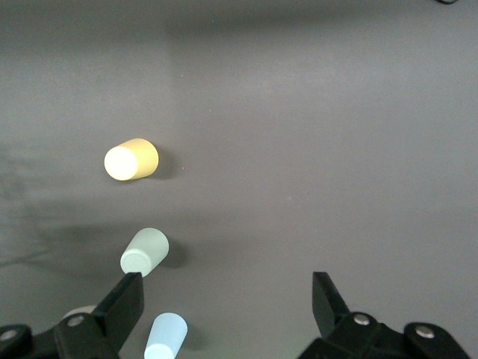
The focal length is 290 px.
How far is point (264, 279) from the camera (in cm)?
60.8
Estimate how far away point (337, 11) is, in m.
0.507
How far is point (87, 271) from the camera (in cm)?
60.8
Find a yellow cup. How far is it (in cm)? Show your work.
Location: (133, 160)
Edge pixels: (125, 142), (137, 178)
Size in pixels = √((137 − 125)² + (178 − 142)²) = 38 px
Actual size ≈ 6.5 cm
Distance = focal length × actual size ÷ size in pixels = 290 × 6.5 ÷ 38 = 49.6 cm
